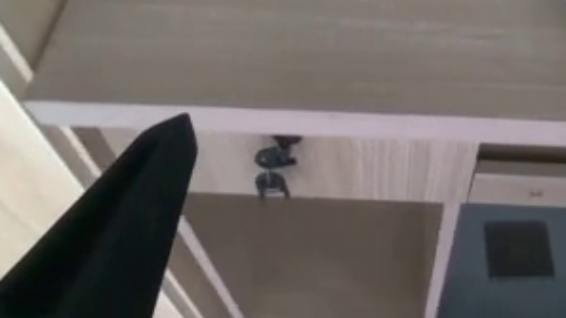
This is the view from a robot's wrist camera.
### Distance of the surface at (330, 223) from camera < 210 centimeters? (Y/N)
Y

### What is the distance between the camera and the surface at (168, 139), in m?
0.122 meters or so.

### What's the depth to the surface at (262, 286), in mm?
The surface at (262, 286) sits about 965 millimeters away.

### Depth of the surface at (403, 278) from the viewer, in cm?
The depth is 94.8 centimeters.

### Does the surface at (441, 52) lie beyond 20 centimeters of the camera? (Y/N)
Y

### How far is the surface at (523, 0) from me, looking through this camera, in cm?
It's roughly 45.7 centimeters from the lens.

